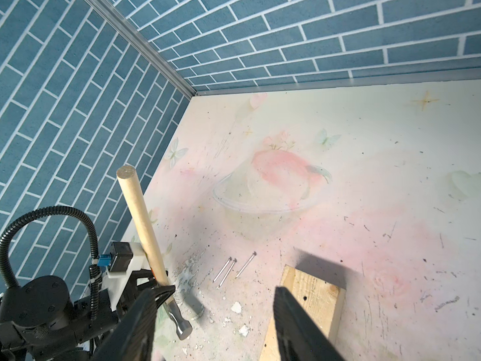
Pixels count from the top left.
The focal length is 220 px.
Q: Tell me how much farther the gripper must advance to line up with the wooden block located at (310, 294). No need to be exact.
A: around 6 in
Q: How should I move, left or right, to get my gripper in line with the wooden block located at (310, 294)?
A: right
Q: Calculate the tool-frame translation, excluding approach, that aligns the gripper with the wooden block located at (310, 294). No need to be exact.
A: right 6 in; down 8 in
